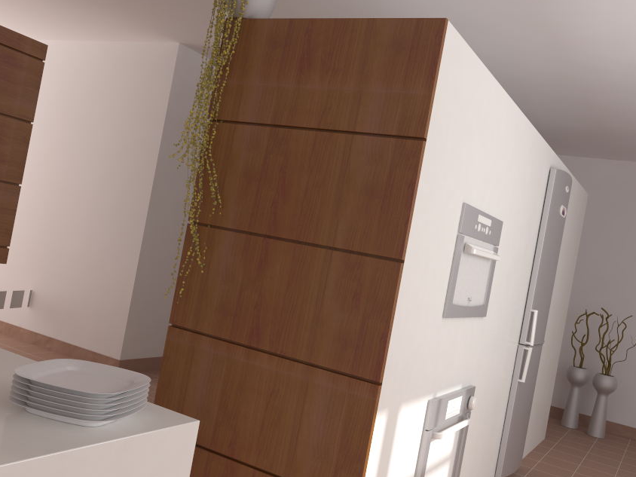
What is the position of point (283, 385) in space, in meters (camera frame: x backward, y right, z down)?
(-2.31, -0.12, 0.51)

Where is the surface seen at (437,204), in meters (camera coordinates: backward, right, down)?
(-2.34, 0.42, -0.12)

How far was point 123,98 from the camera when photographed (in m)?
5.22

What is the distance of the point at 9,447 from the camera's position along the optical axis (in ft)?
3.51

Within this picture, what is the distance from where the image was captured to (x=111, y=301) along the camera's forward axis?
16.7 ft

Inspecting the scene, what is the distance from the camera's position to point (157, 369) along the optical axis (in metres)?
5.33

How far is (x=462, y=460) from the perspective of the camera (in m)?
3.09

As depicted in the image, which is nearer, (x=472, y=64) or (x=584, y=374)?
(x=472, y=64)

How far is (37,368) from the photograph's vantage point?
1325mm

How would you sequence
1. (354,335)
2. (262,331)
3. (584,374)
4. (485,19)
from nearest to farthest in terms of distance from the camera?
(354,335)
(262,331)
(485,19)
(584,374)

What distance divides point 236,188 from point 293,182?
0.25 metres

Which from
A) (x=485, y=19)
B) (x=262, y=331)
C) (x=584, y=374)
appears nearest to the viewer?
(x=262, y=331)

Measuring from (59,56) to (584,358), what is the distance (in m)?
5.38

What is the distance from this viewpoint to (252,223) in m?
2.43

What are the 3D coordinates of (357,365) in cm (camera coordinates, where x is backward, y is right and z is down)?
(-218, 13, 41)

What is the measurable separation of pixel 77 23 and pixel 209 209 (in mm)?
3206

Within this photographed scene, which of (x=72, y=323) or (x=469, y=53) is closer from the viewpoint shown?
(x=469, y=53)

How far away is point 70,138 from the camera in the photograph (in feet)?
17.9

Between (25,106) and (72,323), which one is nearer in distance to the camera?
(25,106)

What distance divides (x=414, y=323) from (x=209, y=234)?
2.73 feet

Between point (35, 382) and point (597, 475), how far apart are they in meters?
4.30

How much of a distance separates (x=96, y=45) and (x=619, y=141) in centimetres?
435

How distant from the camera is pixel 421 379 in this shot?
2486 millimetres
